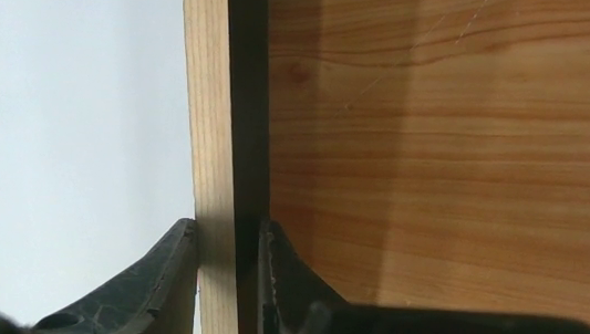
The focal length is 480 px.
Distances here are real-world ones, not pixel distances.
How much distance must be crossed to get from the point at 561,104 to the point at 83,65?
7.00 inches

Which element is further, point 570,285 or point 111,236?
point 111,236

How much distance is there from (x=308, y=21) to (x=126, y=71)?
2.94 inches

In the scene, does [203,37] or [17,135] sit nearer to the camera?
[203,37]

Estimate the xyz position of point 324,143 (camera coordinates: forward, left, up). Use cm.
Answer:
(19.2, -1.1, 0.9)

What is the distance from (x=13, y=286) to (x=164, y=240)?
7.27 inches

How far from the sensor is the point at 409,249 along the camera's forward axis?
183 mm

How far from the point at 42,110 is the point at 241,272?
0.139m

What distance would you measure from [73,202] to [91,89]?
57mm

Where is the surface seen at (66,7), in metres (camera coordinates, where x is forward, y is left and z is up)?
(0.190, 0.096, 0.067)

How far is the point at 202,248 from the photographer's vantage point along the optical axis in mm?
135

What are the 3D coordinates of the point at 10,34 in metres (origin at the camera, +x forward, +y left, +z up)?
(0.208, 0.133, 0.062)

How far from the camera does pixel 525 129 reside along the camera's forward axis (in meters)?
0.165

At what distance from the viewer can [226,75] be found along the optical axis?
0.124 metres

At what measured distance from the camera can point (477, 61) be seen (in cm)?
16.8

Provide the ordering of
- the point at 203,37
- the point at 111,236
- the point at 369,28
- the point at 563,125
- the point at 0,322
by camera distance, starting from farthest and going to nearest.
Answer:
1. the point at 111,236
2. the point at 369,28
3. the point at 563,125
4. the point at 203,37
5. the point at 0,322

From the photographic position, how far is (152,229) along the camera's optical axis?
19.6 centimetres

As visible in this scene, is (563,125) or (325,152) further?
(325,152)

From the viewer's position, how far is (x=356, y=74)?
184mm

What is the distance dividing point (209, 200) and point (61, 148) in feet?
0.380

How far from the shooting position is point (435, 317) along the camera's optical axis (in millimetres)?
35

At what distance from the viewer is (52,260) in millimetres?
229

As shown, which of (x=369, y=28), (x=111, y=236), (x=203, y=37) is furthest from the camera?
(x=111, y=236)
